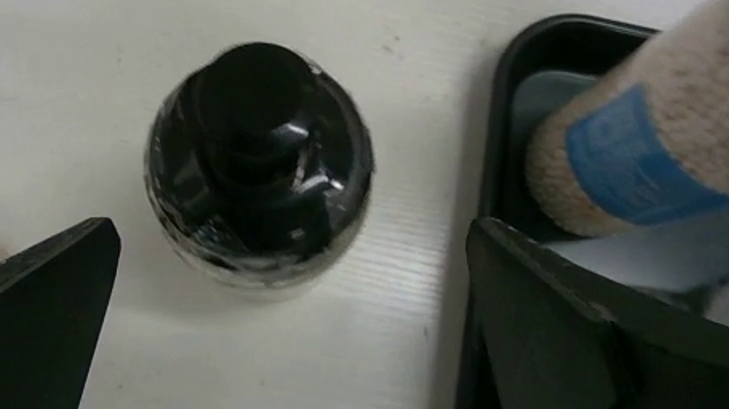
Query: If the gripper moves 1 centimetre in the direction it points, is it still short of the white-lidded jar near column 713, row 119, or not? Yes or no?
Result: Yes.
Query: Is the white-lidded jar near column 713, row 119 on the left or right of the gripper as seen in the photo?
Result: Confirmed: right.
